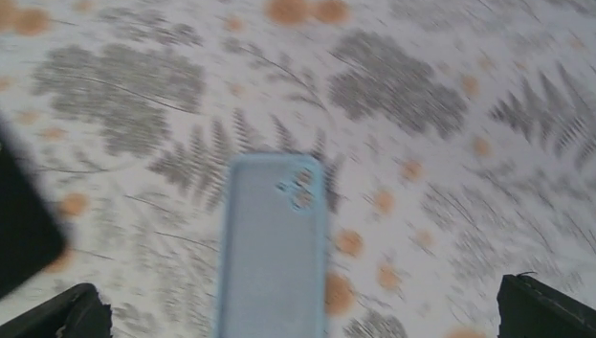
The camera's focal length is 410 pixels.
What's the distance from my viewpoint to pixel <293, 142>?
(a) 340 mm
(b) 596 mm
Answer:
a
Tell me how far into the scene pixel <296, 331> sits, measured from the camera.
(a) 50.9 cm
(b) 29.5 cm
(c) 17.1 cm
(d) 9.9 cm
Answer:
b
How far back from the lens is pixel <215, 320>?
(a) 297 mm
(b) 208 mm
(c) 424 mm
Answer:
a
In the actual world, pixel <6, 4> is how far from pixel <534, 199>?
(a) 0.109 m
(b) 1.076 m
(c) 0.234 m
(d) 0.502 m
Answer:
d
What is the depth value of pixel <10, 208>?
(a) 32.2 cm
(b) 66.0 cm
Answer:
a
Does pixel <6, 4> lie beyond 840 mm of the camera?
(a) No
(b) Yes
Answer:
a
